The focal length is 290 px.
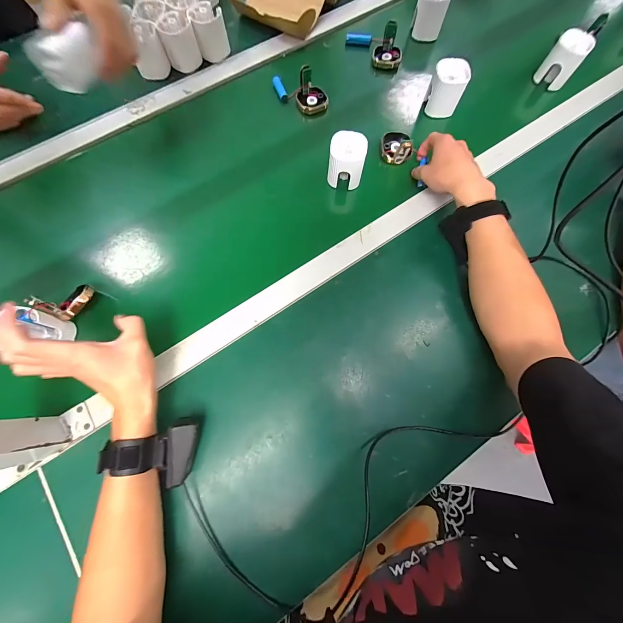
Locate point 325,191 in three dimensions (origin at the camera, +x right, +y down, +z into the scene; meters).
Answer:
(0.024, -0.213, 0.517)

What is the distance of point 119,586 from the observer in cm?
27.0

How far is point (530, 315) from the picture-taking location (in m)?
0.341

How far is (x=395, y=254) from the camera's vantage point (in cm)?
44.2

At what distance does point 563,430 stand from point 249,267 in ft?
1.499

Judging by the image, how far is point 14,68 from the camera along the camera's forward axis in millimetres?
483

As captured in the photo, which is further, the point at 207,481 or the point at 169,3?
the point at 169,3

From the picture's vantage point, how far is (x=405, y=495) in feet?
1.167

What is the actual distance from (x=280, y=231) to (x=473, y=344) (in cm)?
35.9

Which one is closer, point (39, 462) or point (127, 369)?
point (127, 369)

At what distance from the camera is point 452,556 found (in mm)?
233

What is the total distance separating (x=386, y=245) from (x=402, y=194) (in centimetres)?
11.6

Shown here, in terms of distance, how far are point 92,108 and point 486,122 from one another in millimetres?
846

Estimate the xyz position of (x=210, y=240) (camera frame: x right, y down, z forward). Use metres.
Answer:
(-0.169, -0.119, 0.487)

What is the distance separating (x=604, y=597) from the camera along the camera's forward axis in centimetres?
15.6

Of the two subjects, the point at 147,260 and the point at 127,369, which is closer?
the point at 127,369

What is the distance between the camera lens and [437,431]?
0.378 m

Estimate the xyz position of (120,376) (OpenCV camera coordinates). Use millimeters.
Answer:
(-201, 69, 306)

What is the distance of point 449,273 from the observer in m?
0.425

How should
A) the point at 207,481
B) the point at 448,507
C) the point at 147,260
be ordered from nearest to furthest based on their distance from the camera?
1. the point at 448,507
2. the point at 207,481
3. the point at 147,260

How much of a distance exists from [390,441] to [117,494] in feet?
1.015

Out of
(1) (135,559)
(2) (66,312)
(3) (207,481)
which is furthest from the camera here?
(2) (66,312)

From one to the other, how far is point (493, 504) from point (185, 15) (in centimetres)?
85.2
